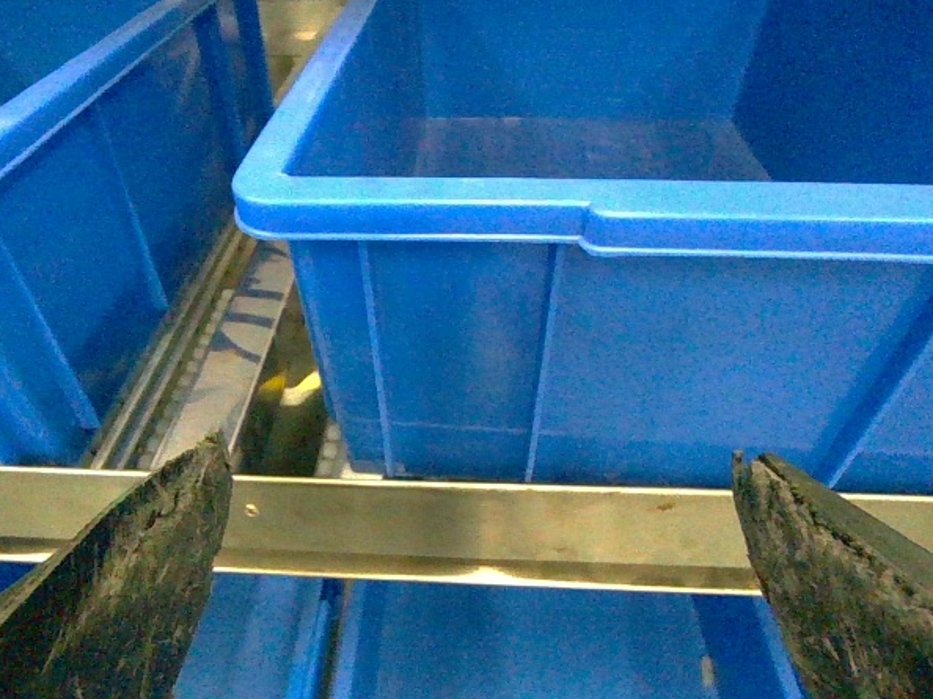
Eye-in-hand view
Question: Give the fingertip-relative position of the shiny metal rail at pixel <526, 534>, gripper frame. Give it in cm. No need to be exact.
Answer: right by 3 / down by 15 / forward by 12

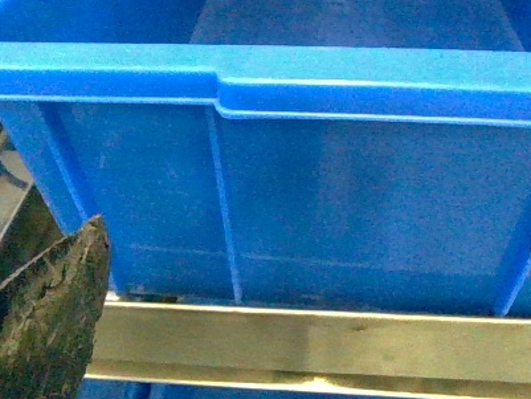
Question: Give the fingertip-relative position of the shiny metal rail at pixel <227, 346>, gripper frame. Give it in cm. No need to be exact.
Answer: left by 3 / down by 17 / forward by 11

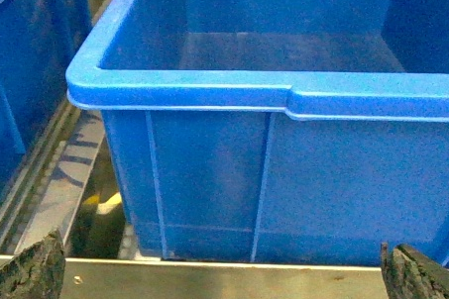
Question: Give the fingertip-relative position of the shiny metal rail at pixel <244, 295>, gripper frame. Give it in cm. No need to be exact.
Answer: right by 3 / down by 15 / forward by 12

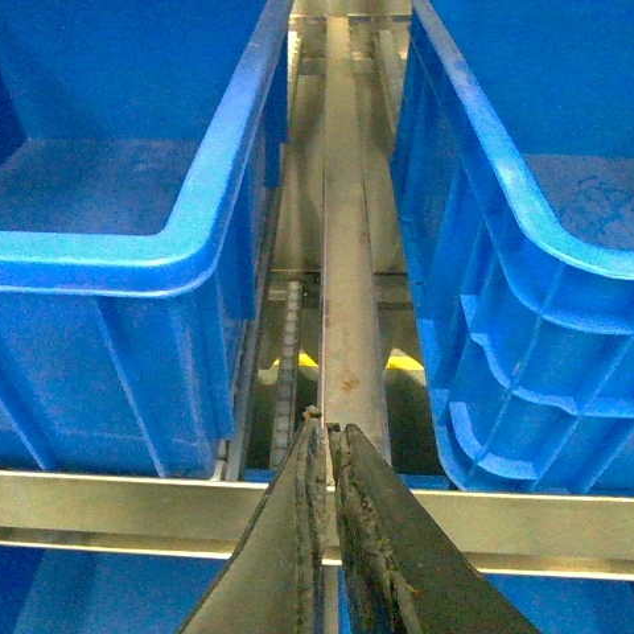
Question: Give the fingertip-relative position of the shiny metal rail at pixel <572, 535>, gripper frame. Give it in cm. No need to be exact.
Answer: right by 14 / down by 16 / forward by 10

